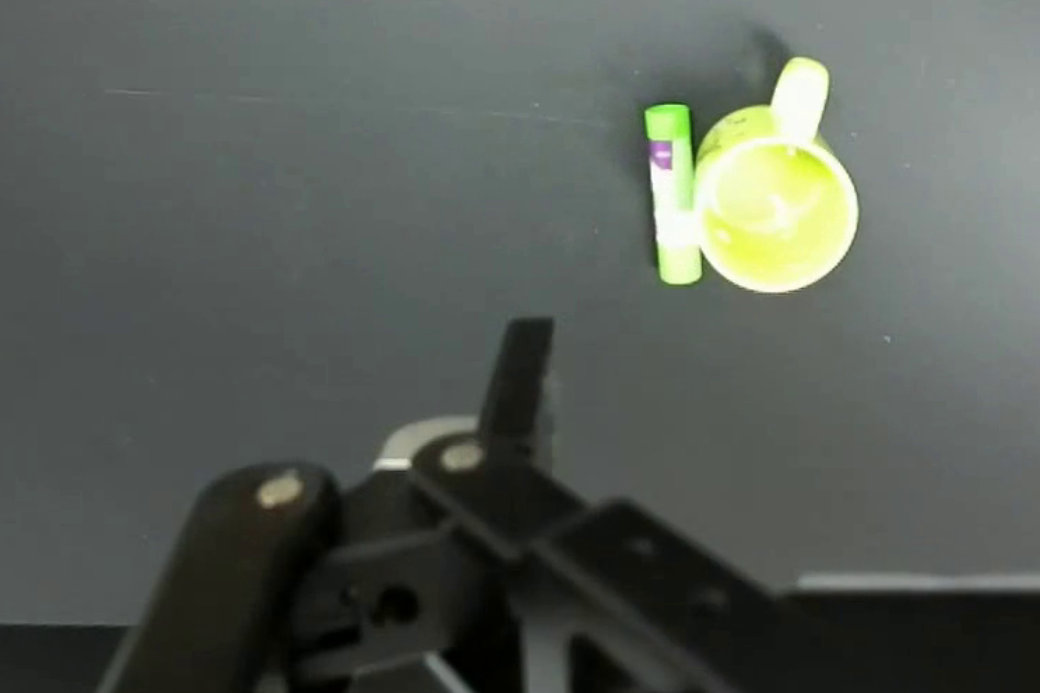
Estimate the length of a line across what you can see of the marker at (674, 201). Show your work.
True span ≈ 11.3 cm
Edge pixels: (665, 103), (682, 284)
Span in the image = √((682 − 665)² + (284 − 103)²) = 182 px
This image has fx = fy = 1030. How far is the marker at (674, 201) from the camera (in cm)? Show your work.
Distance = focal length × true span / span in the image = 1030 × 11.3 / 182 = 64.0 cm
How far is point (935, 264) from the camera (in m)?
0.656
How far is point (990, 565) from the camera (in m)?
0.727
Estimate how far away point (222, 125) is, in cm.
64.1
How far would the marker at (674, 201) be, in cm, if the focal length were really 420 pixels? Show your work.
Distance = focal length × true span / span in the image = 420 × 11.3 / 182 = 26.1 cm
